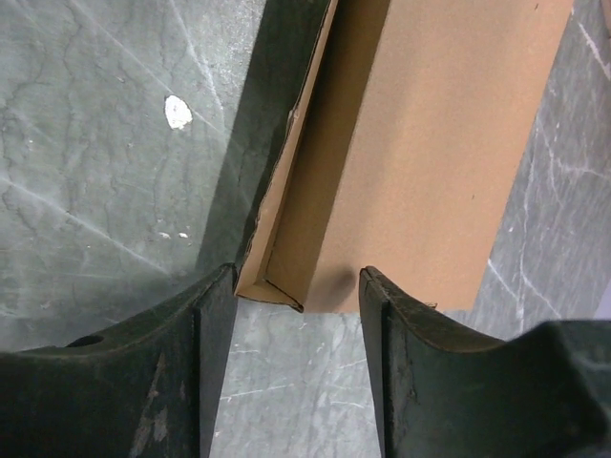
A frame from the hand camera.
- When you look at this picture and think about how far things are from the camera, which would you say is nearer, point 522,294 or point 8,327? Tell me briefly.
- Point 8,327, I think.
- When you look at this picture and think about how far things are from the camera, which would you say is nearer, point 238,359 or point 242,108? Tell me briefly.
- Point 242,108, I think.
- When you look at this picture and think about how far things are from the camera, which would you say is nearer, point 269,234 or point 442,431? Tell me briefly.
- Point 442,431, I think.
